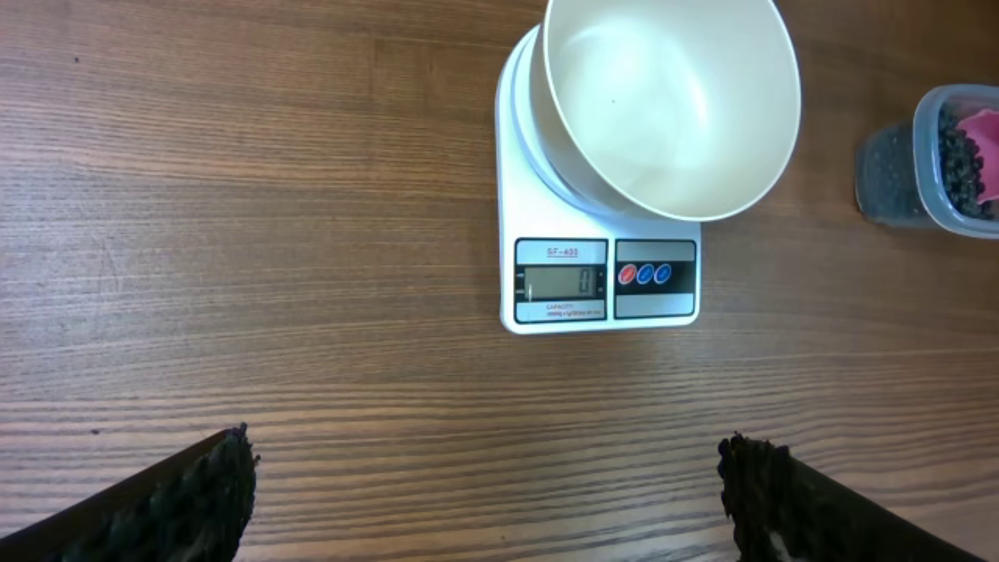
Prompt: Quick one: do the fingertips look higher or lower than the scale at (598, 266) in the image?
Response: lower

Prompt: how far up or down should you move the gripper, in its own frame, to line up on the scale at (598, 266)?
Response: down 68 millimetres

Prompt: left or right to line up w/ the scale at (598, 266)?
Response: right

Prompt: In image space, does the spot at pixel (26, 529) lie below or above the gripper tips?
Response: below

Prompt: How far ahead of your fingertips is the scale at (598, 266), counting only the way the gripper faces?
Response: 241 millimetres

